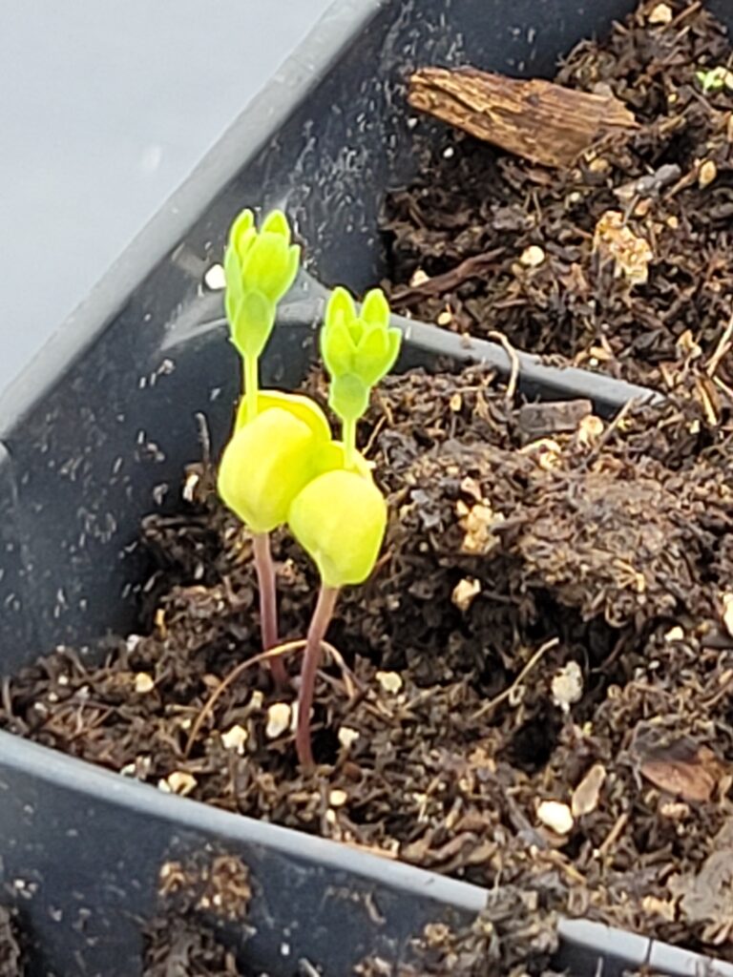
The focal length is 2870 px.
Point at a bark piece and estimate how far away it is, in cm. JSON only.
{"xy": [519, 113], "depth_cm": 27.7}
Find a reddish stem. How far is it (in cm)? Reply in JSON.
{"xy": [313, 669], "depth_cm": 21.7}
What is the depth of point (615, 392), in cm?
24.6
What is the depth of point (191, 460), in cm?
24.3
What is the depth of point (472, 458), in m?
0.23
